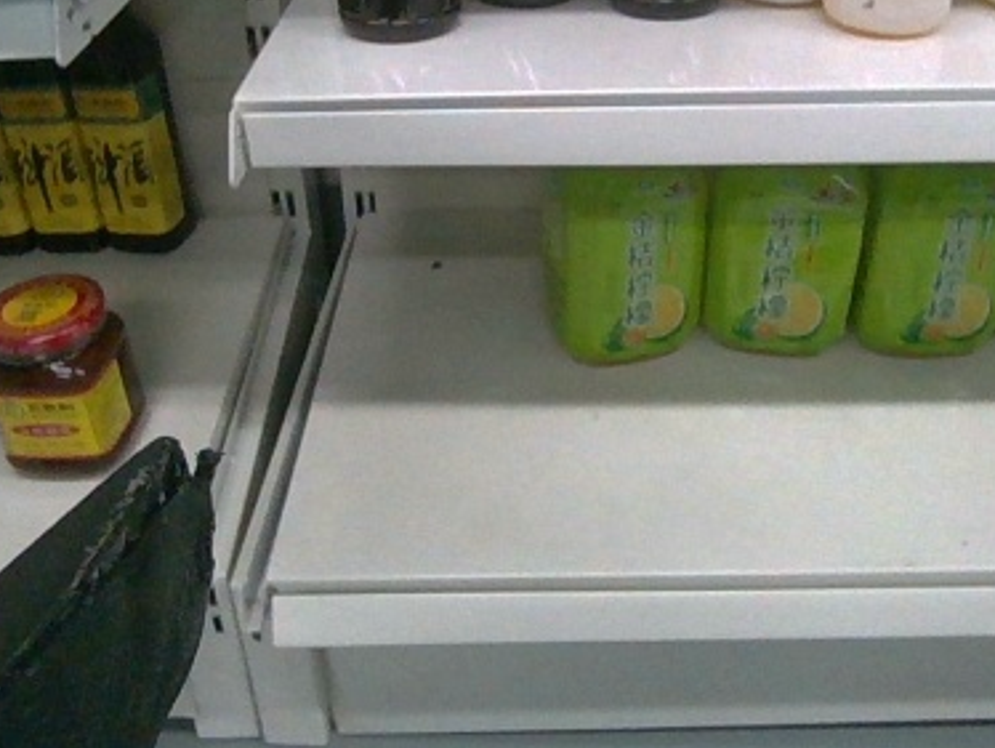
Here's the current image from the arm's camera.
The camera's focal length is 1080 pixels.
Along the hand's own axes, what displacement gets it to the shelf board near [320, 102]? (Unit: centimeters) Left: 10.5 cm, down: 14.0 cm, forward: 38.7 cm.
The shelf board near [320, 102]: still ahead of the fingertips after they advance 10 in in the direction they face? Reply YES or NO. YES.
